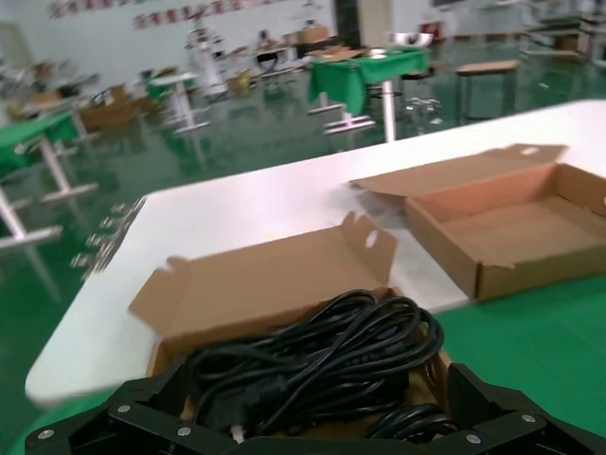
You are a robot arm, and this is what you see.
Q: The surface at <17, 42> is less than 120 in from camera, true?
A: No
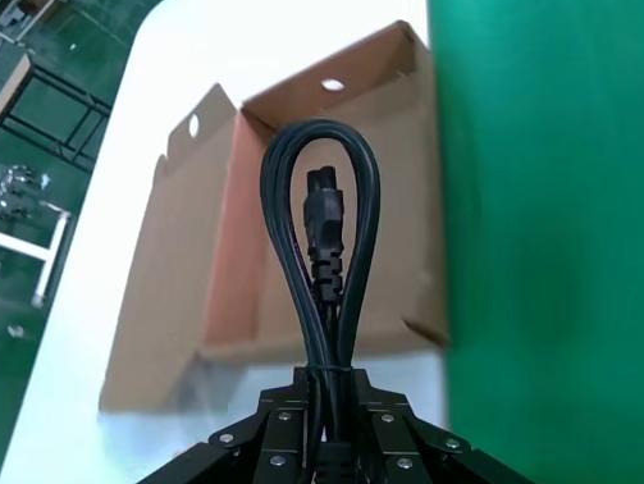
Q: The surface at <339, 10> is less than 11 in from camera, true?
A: No
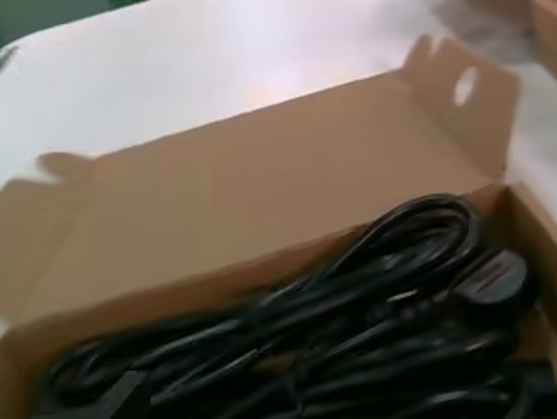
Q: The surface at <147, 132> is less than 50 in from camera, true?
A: Yes
